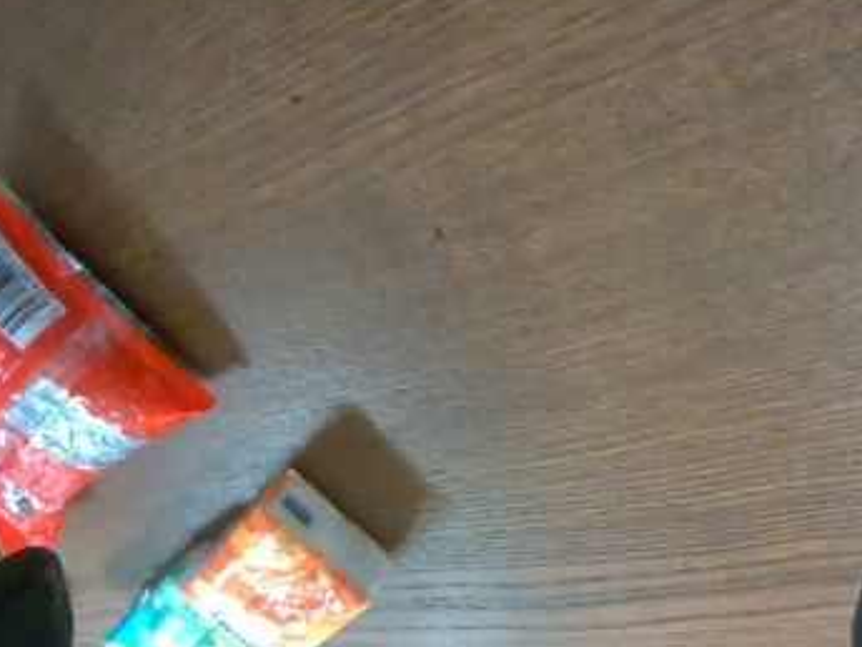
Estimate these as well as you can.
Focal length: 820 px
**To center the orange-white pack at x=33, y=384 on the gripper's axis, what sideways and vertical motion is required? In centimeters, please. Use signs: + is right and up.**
-15.0, -7.5

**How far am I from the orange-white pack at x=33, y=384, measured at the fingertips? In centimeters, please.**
24.0

